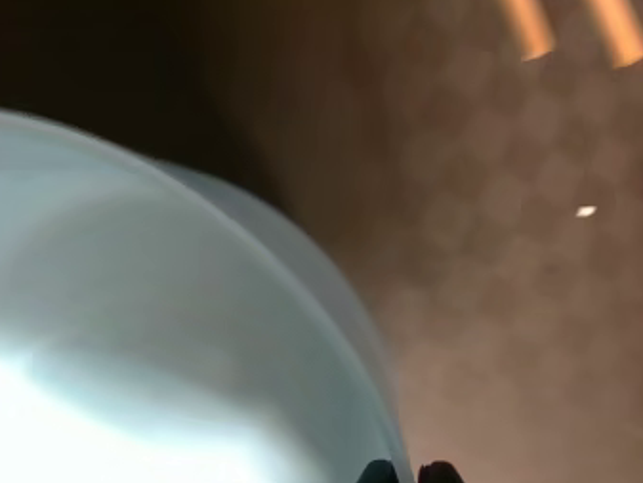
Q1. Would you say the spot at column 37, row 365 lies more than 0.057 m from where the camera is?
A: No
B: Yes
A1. B: Yes

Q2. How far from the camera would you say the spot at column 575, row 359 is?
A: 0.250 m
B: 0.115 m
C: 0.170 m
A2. C: 0.170 m

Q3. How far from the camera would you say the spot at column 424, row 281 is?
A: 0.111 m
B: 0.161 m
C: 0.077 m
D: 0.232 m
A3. B: 0.161 m

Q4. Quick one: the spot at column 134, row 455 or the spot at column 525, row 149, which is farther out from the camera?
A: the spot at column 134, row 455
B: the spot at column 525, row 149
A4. B: the spot at column 525, row 149

